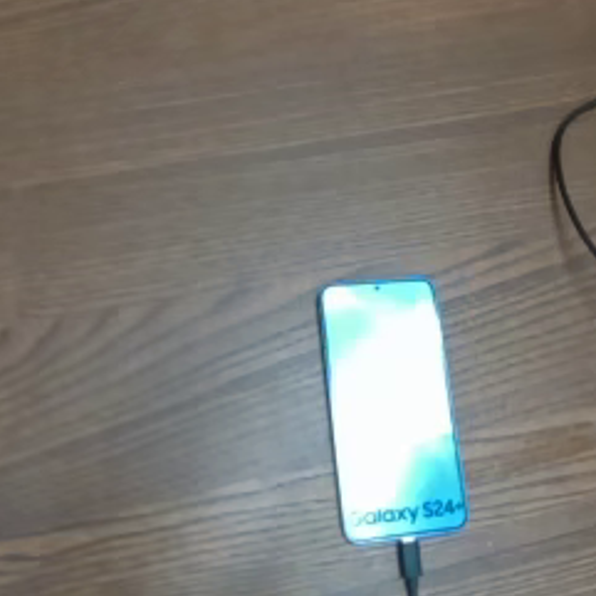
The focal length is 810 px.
> I'm about to grab the phone. How wide is it (inches)?
about 3.0 inches
> Let me know the length of the phone. Give it in inches.
about 6.1 inches
